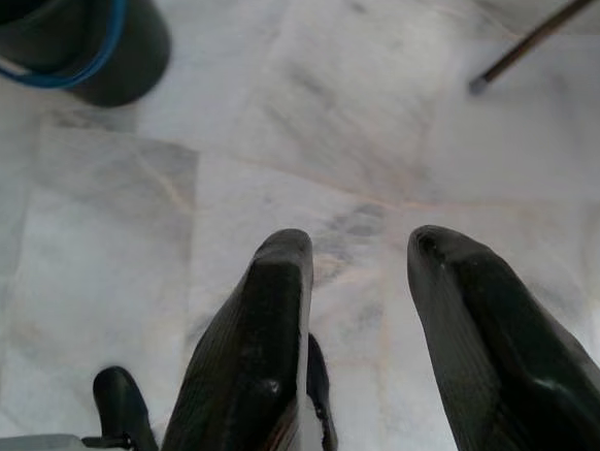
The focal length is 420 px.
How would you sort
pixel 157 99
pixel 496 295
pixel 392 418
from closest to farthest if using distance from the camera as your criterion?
pixel 496 295 < pixel 392 418 < pixel 157 99

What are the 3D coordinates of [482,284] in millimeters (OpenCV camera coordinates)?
(29, 9, 66)

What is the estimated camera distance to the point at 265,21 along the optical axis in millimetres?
792

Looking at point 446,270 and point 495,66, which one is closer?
point 446,270

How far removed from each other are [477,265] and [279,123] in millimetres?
703

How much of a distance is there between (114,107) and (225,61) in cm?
23.2

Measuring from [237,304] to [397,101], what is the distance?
2.413ft

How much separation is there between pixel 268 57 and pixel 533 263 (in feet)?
1.941

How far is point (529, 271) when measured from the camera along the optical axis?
27.11 inches

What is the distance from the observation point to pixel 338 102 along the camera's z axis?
0.742m

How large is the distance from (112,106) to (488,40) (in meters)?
0.735

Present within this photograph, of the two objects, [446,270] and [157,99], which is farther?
[157,99]

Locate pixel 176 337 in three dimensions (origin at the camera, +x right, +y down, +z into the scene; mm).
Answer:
(-206, 187, 704)

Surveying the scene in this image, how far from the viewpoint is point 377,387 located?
0.663 meters

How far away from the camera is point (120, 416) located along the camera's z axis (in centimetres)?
65.3

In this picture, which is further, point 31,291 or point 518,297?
point 31,291

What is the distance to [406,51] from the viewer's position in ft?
2.506

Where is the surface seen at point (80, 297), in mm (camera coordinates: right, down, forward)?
(-381, 125, 731)

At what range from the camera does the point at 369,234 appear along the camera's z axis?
700 mm

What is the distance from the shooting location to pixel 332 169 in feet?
2.368

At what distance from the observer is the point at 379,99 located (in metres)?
0.740

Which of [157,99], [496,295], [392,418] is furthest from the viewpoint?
[157,99]

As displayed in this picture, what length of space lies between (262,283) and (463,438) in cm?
4.4
